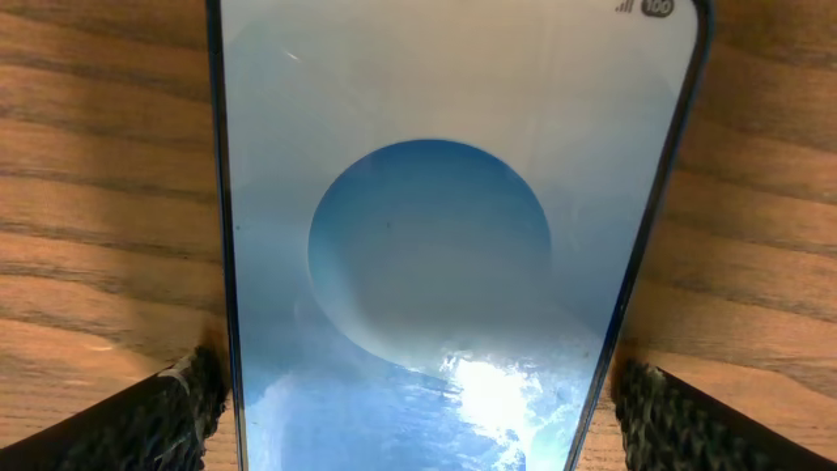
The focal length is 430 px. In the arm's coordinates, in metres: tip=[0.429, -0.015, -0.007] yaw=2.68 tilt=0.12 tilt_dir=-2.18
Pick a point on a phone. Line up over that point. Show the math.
Phone: pixel (449, 130)
Where the gripper would land: (418, 386)
Error right in the picture ≈ 0.004 m
Error up in the picture ≈ 0.057 m
Picture right, in the arm's axes = (cos(yaw), sin(yaw)) = (cos(2.68), sin(2.68)) = (-0.895, 0.445)
Picture up, in the arm's axes = (-sin(yaw), cos(yaw)) = (-0.445, -0.895)
Move = error right × picture right + error up × picture up = 0.004 × (-0.895, 0.445) + 0.057 × (-0.445, -0.895) = (-0.029, -0.049) m
Goal = tip + move = (0.429, -0.015) + (-0.029, -0.049) = (0.400, -0.064) m
Length of the move = √((-0.029)² + (-0.049)²) = 0.057 m
Lined up to begin with (within 0.02 m)? 0.057 ≥ 0.02, so no
